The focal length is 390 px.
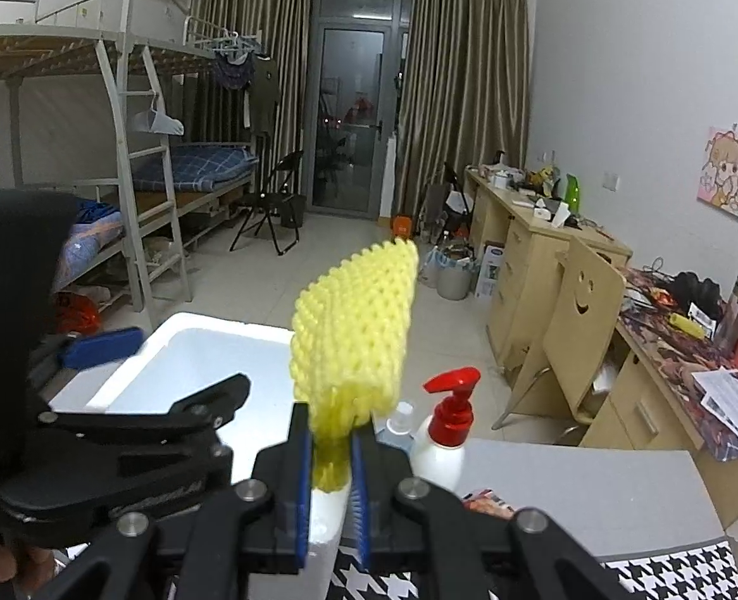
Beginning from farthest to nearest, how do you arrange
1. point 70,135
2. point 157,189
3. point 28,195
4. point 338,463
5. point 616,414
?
1. point 157,189
2. point 70,135
3. point 616,414
4. point 338,463
5. point 28,195

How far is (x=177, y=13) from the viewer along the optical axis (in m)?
2.71

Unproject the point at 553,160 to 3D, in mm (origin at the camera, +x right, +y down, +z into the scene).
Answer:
(1431, -1066, 2605)

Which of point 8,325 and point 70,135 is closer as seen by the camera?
point 8,325

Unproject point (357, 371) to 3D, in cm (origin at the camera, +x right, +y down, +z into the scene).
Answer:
(-0.3, 1.9, 10.0)

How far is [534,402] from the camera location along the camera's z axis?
151.4 cm

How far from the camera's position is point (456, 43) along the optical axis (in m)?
2.91

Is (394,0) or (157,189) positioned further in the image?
(394,0)

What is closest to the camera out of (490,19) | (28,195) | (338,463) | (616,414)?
(28,195)

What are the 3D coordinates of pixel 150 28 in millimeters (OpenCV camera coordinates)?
(-1877, -2510, 2451)

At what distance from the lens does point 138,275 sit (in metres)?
1.82

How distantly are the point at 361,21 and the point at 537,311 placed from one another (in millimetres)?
3152

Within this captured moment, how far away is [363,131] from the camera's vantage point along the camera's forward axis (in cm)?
353.5

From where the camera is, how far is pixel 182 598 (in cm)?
4.3

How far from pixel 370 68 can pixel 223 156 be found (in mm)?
1632

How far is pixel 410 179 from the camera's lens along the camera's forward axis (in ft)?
11.43

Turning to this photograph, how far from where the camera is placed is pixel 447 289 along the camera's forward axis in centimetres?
249.0

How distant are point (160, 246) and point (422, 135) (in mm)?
2453

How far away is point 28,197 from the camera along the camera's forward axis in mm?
62

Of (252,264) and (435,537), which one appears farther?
(252,264)

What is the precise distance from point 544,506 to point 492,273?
222.4 cm

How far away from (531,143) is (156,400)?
3579 millimetres

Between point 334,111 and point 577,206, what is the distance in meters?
2.43
